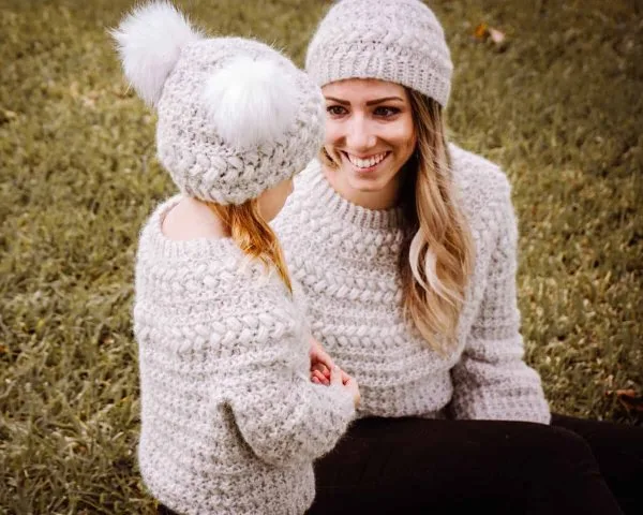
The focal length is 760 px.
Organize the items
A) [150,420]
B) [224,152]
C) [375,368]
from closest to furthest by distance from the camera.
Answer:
[224,152] < [150,420] < [375,368]

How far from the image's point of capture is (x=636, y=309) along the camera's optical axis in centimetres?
347

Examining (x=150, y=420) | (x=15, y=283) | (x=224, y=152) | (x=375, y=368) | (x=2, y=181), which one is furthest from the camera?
(x=2, y=181)

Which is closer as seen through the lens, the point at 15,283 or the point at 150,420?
the point at 150,420

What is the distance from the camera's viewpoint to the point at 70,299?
125 inches

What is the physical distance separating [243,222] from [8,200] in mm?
2611

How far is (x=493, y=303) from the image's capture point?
2436 millimetres

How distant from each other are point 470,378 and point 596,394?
83cm

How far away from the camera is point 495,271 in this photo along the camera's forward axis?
242 centimetres

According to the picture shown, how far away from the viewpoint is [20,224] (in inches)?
143

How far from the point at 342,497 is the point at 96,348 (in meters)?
1.38

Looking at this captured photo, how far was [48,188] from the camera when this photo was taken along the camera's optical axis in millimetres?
3887

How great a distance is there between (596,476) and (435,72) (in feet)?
3.81

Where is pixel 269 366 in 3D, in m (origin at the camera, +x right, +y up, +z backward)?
(-0.10, -0.21, -1.51)

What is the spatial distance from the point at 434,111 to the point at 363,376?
80cm

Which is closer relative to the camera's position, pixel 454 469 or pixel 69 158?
pixel 454 469

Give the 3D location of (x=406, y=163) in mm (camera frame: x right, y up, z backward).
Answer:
(265, 292, -2373)

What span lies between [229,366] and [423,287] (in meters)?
0.89

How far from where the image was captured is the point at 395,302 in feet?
7.54

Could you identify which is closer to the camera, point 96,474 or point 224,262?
point 224,262

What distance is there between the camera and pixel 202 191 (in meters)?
1.51

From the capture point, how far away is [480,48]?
18.9 ft

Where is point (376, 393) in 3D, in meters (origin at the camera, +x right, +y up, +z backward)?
(0.17, -0.41, -2.29)
